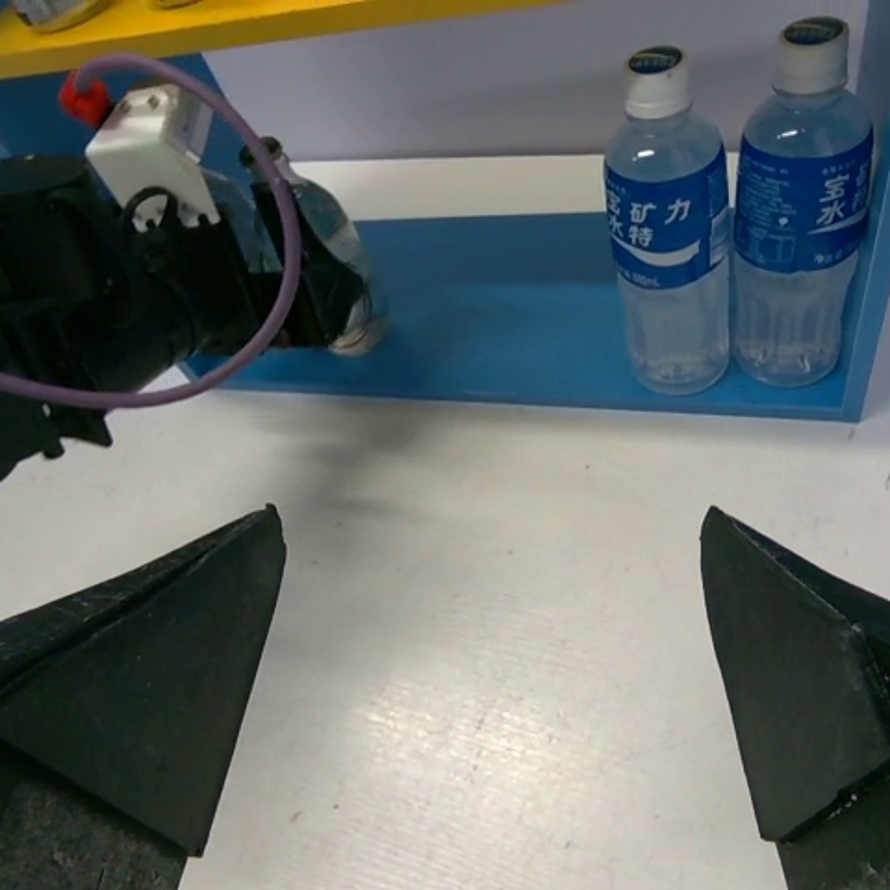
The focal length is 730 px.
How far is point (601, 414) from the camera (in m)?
0.495
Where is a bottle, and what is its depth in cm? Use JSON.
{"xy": [805, 165], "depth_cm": 33.8}
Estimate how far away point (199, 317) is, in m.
0.400
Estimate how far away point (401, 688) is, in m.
0.411
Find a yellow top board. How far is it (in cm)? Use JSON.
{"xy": [2, 50], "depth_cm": 38.0}
